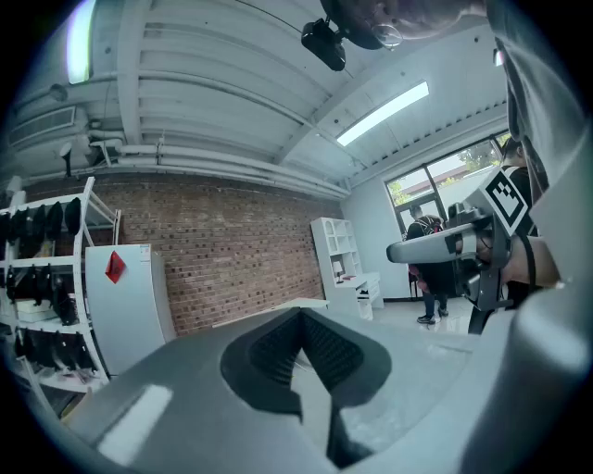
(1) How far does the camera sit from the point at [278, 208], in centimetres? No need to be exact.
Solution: about 216 cm
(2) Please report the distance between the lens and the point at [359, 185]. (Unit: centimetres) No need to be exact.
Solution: about 295 cm
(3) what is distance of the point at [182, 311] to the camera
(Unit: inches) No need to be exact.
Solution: about 42 in
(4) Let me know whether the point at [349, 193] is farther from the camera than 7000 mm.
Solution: no
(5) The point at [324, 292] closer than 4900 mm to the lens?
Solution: yes
